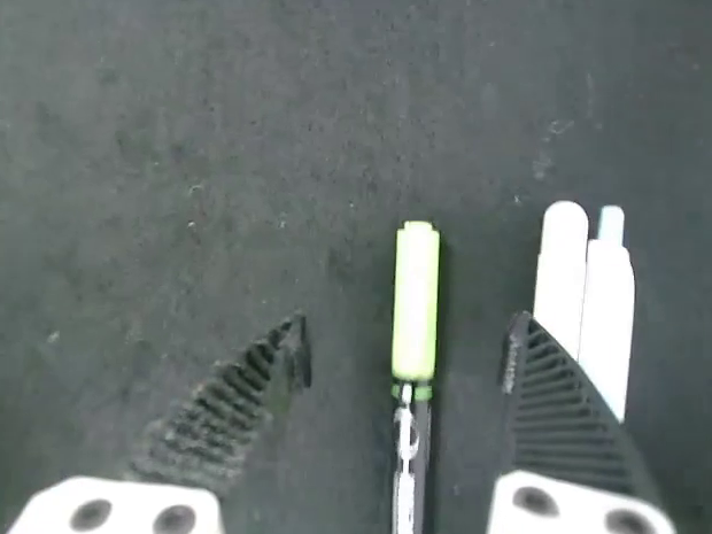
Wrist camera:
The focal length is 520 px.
Tell me the distance from the camera to the white stick seen at (583, 289). No need to be exact. -> Roughly 142 millimeters.
Depth estimate for the spot at pixel (351, 400), please. No need to be exact. -> Roughly 148 millimeters.
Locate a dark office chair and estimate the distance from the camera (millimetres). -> Not in view.
